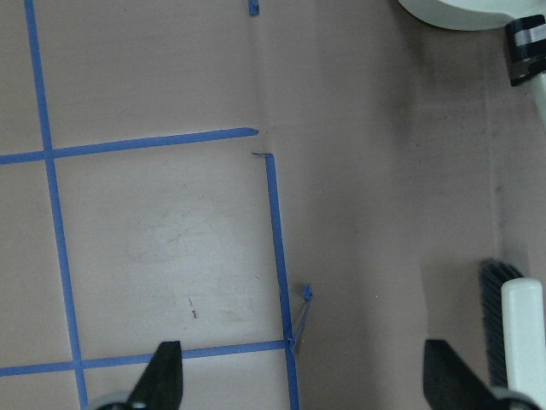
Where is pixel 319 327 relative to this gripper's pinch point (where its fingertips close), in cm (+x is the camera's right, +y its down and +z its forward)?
(3.7, 7.8, 28.3)

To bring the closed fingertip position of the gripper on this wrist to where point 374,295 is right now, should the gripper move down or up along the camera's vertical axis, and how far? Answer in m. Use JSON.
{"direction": "down", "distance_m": 0.042}

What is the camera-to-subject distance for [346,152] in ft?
1.416

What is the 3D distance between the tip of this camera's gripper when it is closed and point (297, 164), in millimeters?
292

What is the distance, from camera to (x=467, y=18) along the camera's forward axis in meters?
0.377

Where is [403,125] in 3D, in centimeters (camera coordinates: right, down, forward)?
(13.9, -8.7, 42.9)

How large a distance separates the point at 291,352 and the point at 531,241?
292 mm

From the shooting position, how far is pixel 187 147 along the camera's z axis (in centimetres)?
43.3

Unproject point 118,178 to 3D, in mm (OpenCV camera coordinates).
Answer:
(-173, -30, 436)

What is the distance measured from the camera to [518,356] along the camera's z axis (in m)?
0.385

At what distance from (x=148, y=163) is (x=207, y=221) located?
9.1cm

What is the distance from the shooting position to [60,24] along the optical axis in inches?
16.80

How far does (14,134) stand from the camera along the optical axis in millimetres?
434

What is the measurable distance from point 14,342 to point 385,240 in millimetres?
434

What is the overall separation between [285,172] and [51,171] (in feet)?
0.845

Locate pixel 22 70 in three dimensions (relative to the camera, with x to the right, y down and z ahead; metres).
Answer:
(-0.276, -0.149, 0.430)

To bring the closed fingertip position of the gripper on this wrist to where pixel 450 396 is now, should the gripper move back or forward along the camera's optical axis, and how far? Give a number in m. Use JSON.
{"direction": "back", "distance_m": 0.037}

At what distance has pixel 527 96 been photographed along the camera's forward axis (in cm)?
42.5

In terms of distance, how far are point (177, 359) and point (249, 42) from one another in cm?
36.9

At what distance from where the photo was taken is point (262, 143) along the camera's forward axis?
1.418ft

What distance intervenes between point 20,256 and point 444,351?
1.511ft

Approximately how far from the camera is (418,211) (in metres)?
0.434
